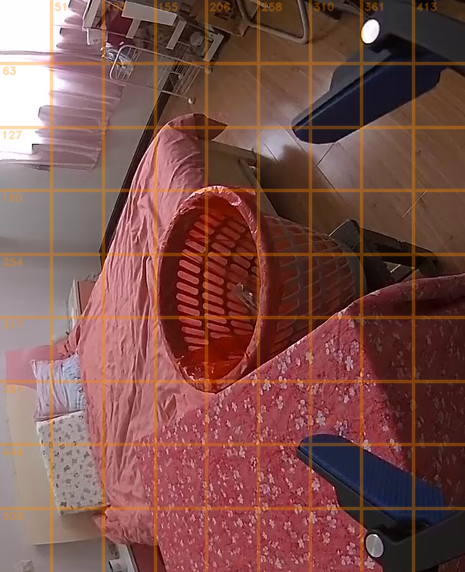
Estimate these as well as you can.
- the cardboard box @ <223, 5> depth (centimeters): 142.2
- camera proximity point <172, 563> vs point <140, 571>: point <172, 563>
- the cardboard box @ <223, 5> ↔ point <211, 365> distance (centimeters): 184.2
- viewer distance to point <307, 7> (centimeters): 117.9
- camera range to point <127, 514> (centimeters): 145.0
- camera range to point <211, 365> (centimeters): 48.6
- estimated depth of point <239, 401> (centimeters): 38.4
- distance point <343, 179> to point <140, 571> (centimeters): 230.0
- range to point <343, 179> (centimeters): 113.1
